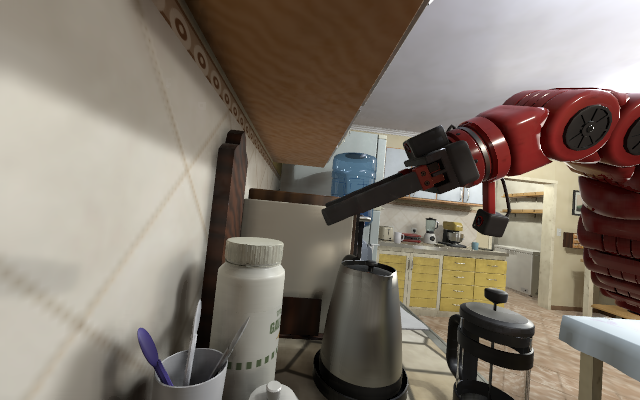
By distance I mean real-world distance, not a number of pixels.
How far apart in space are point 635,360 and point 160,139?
6.292 ft

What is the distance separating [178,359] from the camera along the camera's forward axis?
0.318m

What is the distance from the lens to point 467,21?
1614 millimetres

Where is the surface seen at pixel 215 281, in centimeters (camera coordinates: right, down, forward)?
(-20.6, 16.0, 47.7)

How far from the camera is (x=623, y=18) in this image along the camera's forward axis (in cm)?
148.2

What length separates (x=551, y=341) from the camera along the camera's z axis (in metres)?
2.751

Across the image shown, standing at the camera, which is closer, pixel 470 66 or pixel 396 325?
pixel 396 325

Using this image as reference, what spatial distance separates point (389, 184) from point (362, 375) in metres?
0.357

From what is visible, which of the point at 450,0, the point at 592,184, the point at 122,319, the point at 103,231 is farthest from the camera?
the point at 450,0

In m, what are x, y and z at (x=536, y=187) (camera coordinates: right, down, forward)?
(4.663, -0.269, 5.213)

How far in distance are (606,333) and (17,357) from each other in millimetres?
1969

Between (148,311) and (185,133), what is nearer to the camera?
(148,311)

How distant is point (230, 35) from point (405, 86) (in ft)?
8.226

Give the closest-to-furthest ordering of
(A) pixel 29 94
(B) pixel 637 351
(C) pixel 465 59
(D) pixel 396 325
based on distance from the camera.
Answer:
1. (A) pixel 29 94
2. (D) pixel 396 325
3. (B) pixel 637 351
4. (C) pixel 465 59

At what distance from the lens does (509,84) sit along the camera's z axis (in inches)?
89.44

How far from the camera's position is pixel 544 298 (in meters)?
3.945

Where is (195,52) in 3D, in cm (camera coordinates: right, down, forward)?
(-18.5, -21.9, 35.9)

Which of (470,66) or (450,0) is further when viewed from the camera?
(470,66)

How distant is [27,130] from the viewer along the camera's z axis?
0.505ft

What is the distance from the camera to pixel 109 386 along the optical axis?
0.821 ft

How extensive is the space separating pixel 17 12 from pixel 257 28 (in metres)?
0.267

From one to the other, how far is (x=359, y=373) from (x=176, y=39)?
0.565m

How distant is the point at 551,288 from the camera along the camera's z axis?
12.781ft
